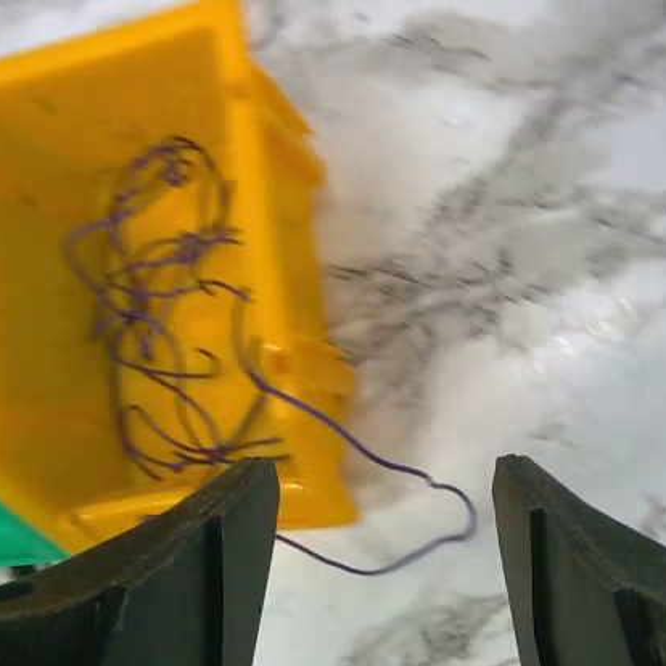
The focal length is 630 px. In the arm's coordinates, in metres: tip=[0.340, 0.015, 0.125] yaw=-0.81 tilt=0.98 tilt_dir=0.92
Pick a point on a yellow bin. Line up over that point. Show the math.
Yellow bin: pixel (36, 127)
Where the gripper would land: (459, 460)
Gap right in the picture ~ -0.151 m
Gap up in the picture ~ 0.129 m
Picture right, in the arm's axes = (cos(yaw), sin(yaw)) = (cos(-0.81), sin(-0.81)) = (0.689, -0.724)
Picture up, in the arm's axes = (-sin(yaw), cos(yaw)) = (0.724, 0.689)
Move = gap right * picture right + gap up * picture up = -0.151 * (0.689, -0.724) + 0.129 * (0.724, 0.689) = (-0.011, 0.198) m
New position = tip + move = (0.340, 0.015) + (-0.011, 0.198) = (0.329, 0.213) m
Length of the move = sqrt((-0.011)**2 + 0.198**2) = 0.198 m
Lined up already (within 0.02 m)? 0.198 >= 0.02, so no
